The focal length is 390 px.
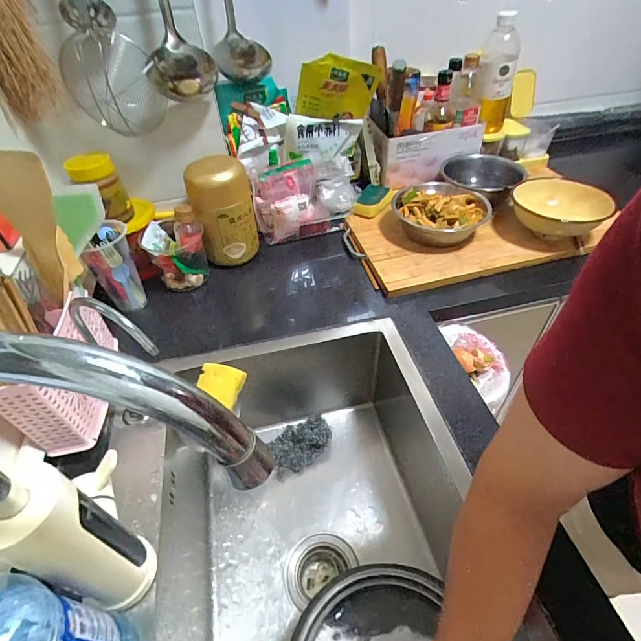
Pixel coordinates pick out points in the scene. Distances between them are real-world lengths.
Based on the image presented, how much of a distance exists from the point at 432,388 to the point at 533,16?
36.46 inches

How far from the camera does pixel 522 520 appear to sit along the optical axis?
321mm

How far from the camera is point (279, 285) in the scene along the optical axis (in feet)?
2.77

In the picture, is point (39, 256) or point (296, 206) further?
point (296, 206)

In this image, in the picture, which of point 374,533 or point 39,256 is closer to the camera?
point 39,256

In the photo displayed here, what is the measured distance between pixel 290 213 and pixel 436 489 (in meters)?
0.57

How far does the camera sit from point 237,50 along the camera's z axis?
2.169 ft

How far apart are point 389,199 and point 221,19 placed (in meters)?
0.44

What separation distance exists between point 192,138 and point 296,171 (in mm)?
193

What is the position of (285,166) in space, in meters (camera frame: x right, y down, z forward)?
(-0.065, -0.282, 0.712)

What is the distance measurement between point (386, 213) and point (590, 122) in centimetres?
80.8

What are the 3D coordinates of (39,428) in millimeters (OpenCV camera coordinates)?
(-315, 121, 434)

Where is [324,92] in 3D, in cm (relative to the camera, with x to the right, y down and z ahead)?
(0.6, -40.6, 69.2)

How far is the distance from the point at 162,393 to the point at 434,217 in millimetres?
683

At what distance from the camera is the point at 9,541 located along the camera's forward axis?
257 millimetres

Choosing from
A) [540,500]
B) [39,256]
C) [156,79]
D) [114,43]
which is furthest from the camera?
[156,79]

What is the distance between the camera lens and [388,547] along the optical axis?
0.60 meters

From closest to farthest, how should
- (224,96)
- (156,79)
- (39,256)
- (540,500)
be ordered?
1. (540,500)
2. (39,256)
3. (156,79)
4. (224,96)

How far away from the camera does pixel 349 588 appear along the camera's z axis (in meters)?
0.47

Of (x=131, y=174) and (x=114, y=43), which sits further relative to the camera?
(x=131, y=174)

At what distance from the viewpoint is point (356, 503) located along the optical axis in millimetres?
642

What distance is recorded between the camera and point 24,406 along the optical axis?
1.338 feet

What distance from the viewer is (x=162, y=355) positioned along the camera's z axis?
0.77 metres
